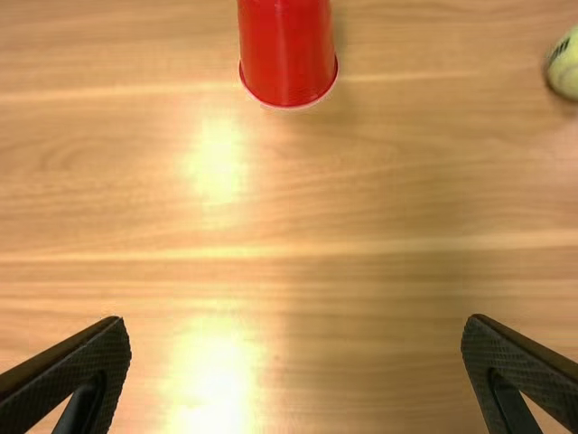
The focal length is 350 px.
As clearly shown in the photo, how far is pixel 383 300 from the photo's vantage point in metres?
0.275

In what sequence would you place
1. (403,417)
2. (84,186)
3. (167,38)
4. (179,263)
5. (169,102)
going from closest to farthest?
(403,417)
(179,263)
(84,186)
(169,102)
(167,38)

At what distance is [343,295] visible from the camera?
27.8cm

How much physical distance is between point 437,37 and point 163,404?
40.6cm

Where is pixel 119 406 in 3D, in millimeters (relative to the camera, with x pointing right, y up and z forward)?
(-128, -141, 259)

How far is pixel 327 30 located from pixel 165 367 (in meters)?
0.290

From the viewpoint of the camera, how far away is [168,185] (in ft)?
1.014

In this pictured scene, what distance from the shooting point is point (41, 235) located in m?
0.299

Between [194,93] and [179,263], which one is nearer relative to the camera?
[179,263]

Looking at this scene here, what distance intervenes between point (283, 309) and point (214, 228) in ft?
0.288

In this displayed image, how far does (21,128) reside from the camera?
330 mm

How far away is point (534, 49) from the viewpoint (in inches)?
13.39

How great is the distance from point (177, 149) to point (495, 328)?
0.977ft

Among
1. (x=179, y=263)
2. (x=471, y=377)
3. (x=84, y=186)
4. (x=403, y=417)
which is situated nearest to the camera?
(x=471, y=377)

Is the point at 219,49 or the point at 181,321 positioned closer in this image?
the point at 181,321

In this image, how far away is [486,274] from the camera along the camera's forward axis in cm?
27.9

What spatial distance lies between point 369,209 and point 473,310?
0.112m

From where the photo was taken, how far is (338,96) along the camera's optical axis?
0.331m

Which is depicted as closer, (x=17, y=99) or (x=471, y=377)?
(x=471, y=377)

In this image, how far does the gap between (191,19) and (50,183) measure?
0.214m

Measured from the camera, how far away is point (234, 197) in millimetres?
304

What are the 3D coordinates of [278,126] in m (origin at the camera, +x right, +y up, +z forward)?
(-0.012, 0.082, 0.323)

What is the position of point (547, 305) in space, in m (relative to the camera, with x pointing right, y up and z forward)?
(0.198, -0.069, 0.270)
